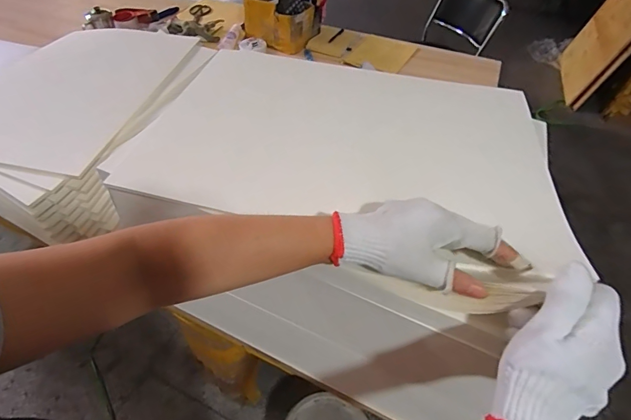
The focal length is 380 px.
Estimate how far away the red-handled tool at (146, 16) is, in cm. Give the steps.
Opposite edges: (112, 15), (178, 12)
Actual size across the view ≈ 26.1 cm
Size in the image = √((178 - 112)² + (15 - 12)²) = 66 px
Distance from the camera = focal length · actual size / size in the image = 380 · 26.1 / 66 = 150.3 cm
